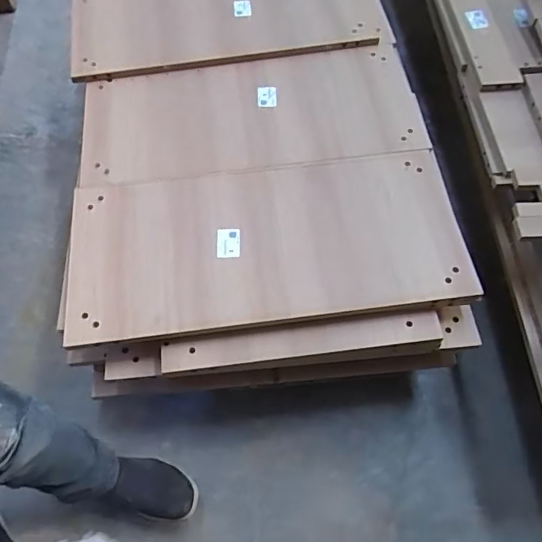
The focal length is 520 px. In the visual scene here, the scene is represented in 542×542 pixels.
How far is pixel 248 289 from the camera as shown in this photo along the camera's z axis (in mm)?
875

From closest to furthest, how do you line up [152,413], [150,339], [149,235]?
[150,339] → [149,235] → [152,413]

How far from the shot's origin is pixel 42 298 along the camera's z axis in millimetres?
1157

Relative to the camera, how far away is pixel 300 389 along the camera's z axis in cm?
102.9

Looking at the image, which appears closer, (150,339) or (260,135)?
(150,339)

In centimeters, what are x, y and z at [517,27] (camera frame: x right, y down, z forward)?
(56.1, -55.4, 117.7)

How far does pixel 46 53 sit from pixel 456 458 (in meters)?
1.515

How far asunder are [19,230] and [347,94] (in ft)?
2.723

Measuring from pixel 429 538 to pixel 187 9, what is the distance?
4.286ft

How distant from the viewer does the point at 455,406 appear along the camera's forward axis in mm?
1033

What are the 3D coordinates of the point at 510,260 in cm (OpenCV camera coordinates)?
(47.4, -2.1, 102.5)

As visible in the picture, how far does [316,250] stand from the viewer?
93.2 cm

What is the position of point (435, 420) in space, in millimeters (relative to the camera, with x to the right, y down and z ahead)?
(326, 296, 1028)

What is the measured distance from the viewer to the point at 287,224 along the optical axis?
96.0 cm

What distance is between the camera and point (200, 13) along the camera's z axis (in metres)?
1.315

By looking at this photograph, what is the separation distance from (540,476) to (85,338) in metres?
0.852

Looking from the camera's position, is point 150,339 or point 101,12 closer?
point 150,339

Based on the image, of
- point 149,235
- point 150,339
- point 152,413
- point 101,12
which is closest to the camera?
point 150,339

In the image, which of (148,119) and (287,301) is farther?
(148,119)

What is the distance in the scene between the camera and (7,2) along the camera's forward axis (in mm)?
1569

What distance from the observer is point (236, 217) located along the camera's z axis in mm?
965

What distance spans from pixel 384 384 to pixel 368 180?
400mm

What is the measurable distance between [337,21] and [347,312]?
2.713ft
